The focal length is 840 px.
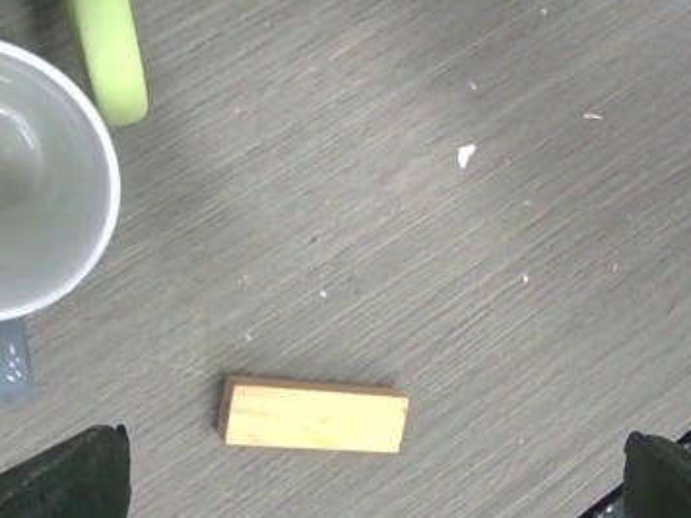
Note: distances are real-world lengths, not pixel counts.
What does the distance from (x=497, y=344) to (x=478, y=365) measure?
0.01 meters

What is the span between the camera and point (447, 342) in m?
0.36

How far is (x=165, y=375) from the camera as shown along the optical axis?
320 mm

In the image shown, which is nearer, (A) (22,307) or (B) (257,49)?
(A) (22,307)

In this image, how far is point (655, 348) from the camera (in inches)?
16.00

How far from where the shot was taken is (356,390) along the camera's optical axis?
33.6 centimetres

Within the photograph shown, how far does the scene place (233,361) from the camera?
1.081 ft

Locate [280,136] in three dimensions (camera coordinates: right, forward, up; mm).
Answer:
(-24, 323, 45)

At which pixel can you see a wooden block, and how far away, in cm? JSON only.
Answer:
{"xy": [317, 416], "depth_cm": 33.0}

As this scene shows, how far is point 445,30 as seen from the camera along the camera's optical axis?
0.34 m

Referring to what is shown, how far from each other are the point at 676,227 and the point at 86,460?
33.9cm

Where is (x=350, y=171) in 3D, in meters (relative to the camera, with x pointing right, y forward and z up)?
(0.002, 0.335, 0.034)

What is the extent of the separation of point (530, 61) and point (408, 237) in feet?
0.30

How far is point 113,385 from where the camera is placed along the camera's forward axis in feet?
1.03

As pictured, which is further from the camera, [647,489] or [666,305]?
[666,305]

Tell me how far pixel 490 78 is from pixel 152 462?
0.20 meters

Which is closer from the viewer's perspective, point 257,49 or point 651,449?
point 651,449

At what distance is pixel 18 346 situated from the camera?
9.25 inches
